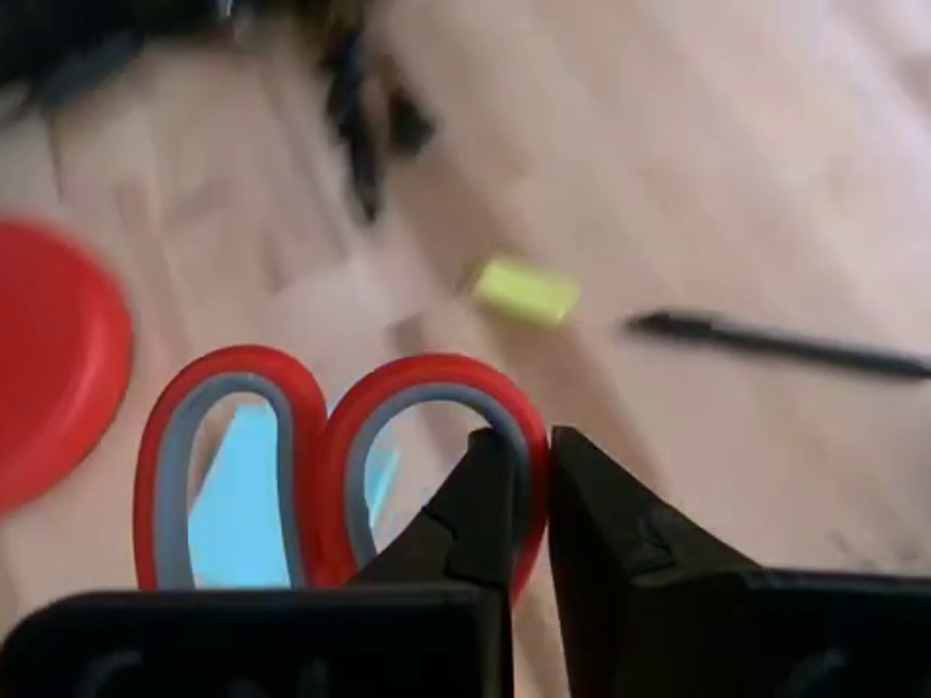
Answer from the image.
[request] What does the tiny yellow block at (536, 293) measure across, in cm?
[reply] 2.5cm
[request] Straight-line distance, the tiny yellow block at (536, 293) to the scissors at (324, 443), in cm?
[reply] 20.9cm
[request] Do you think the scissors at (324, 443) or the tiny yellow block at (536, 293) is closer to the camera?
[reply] the scissors
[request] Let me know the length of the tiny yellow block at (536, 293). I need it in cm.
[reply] 4.6cm
